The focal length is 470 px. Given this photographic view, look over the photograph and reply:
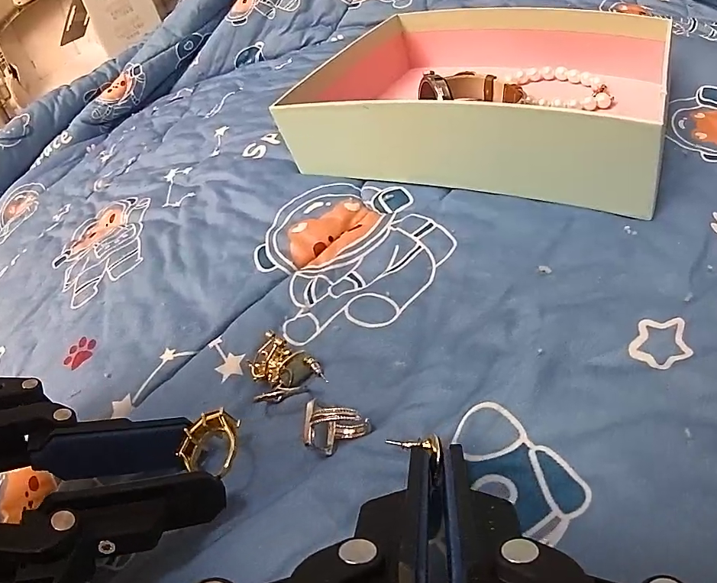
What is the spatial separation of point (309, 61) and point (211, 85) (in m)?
0.140

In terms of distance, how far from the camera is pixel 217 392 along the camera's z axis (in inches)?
6.69

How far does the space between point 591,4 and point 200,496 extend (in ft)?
1.644

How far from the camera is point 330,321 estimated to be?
7.04 inches

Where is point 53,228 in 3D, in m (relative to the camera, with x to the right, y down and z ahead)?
(-0.279, -0.063, 0.359)

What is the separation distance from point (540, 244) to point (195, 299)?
15.5 cm

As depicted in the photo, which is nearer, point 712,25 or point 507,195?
point 507,195

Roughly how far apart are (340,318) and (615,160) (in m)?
0.125

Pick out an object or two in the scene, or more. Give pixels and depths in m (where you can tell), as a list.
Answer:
- small gold stud earring [430, 448]
- pearl bracelet [566, 84]
- brown-strapped watch [463, 86]: 0.262 m

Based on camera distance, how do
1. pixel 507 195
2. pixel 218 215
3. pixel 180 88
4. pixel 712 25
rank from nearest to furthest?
pixel 507 195 → pixel 218 215 → pixel 712 25 → pixel 180 88

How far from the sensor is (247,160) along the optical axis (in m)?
0.305

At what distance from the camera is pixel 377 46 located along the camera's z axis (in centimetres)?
30.5

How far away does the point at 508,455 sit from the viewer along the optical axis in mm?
119

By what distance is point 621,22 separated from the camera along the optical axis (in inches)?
8.84

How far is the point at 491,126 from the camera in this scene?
0.599 feet

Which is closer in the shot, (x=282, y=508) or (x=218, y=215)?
(x=282, y=508)

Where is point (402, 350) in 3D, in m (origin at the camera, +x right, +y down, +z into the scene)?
(0.015, 0.020, 0.158)

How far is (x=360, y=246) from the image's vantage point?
208mm
